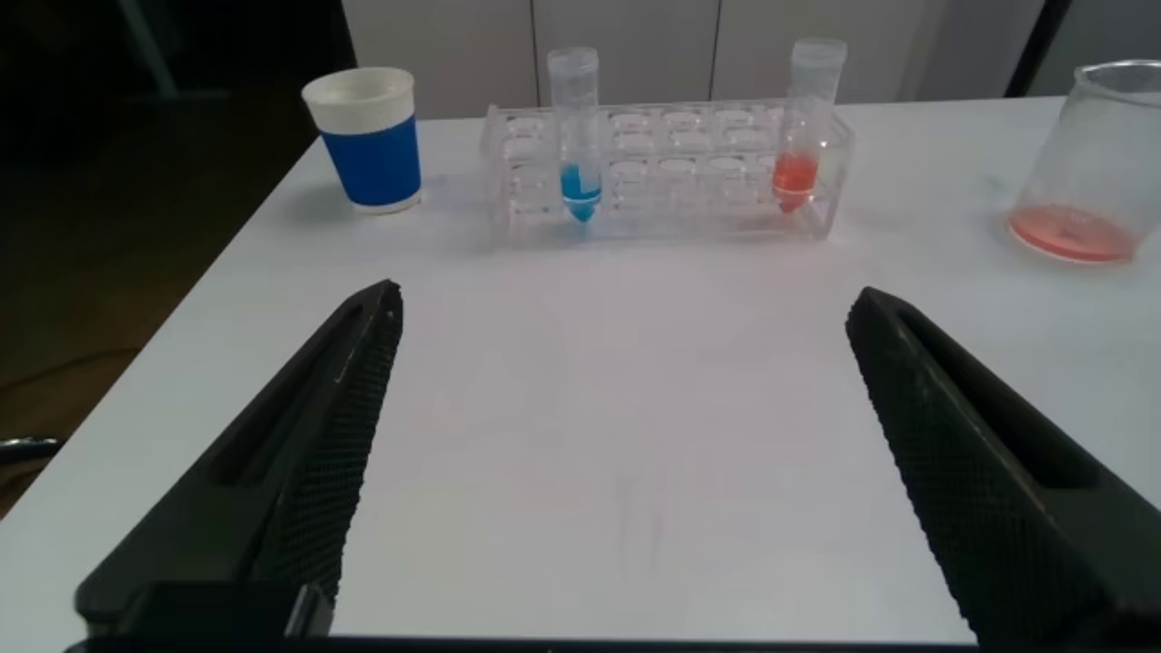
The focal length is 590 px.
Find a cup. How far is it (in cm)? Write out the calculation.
Position in the image: (385, 169)
Endpoints: (356, 70), (367, 213)
Apparent span = sqrt((367 - 356)**2 + (213 - 70)**2) = 143 px
True span ~ 10.8 cm
Depth = focal length * true span / apparent span = 590 * 10.8 / 143 = 44.6 cm
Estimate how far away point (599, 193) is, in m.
0.40
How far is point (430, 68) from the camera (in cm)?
117.5
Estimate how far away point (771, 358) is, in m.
0.33
